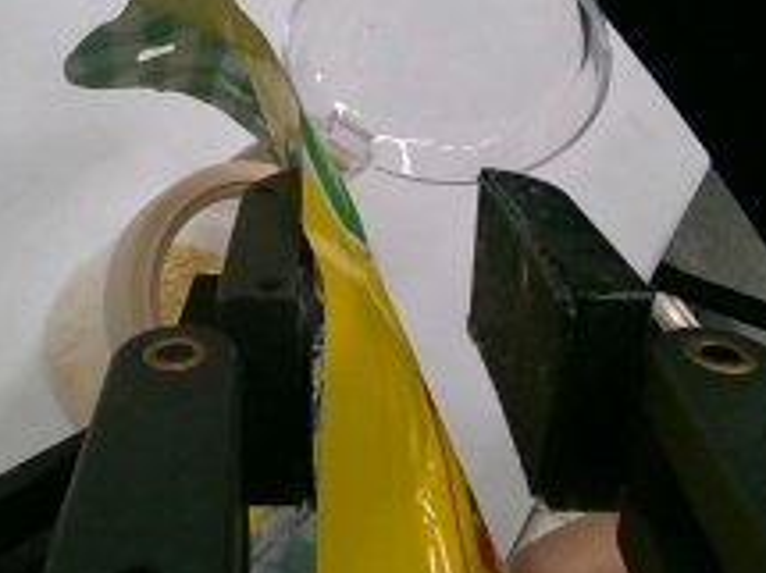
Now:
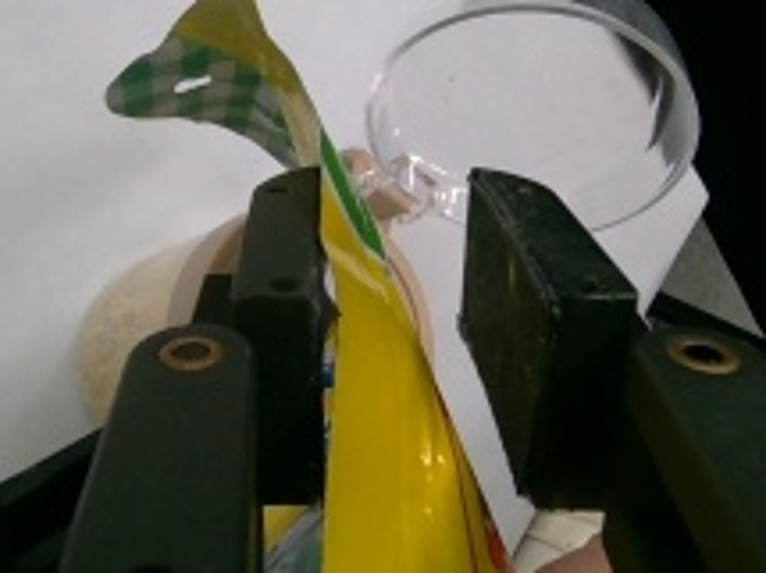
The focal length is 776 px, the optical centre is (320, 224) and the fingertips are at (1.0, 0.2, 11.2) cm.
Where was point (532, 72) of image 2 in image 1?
[452, 9]
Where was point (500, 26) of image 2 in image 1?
out of view
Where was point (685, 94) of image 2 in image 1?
[600, 23]
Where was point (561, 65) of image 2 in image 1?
out of view
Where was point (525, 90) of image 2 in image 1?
[449, 29]
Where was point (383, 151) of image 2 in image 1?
[309, 99]
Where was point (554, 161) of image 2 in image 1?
[483, 100]
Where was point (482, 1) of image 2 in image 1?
out of view
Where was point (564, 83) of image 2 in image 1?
[483, 13]
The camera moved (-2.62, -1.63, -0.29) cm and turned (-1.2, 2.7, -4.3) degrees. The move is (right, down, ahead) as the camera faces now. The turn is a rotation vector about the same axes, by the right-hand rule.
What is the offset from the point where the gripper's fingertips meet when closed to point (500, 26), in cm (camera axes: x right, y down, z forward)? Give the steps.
In image 1: out of view, so can't triangulate
Estimated depth ≈ 17.8 cm
Right of the camera = (x - centre x) * depth / focal length = (500 - 320) * 17.8 / 776 = 4.1 cm
Down from the camera = (y - centre y) * depth / focal length = (26 - 224) * 17.8 / 776 = -4.5 cm
Offset = (right, down, depth) - fingertips = (4.1, -4.5, 17.8) - (1.0, 0.2, 11.2) = (3.1, -4.7, 6.6) cm
Would closing now pinch that exact spot? no
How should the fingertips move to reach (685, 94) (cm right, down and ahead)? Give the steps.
In image 1: (600, 23)
Lens distortion: small
Without the rotation = (600, 23) rotated by (1.2, -2.7, 4.3) degrees = (575, 29)
Parallax in x = 575 - 685 = -110 px
Pixels from centre = 575 - 320 = 255 px
Depth = (focal length * move right - pixels from centre * move ahead) / parallax = (776 * (-2.62) - 255 * (-0.29)) / (-110) = (-2033.12 - (-73.95)) / (-110) = -1959.17 / (-110) = 17.8 cm
Right of the camera = (x - centre x) * depth / focal length = (685 - 320) * 17.8 / 776 = 8.4 cm
Down from the camera = (y - centre y) * depth / focal length = (94 - 224) * 17.8 / 776 = -3.0 cm
Offset = (right, down, depth) - fingertips = (8.4, -3.0, 17.8) - (1.0, 0.2, 11.2) = (7.4, -3.2, 6.6) cm
Would closing now pinch that exact spot? no
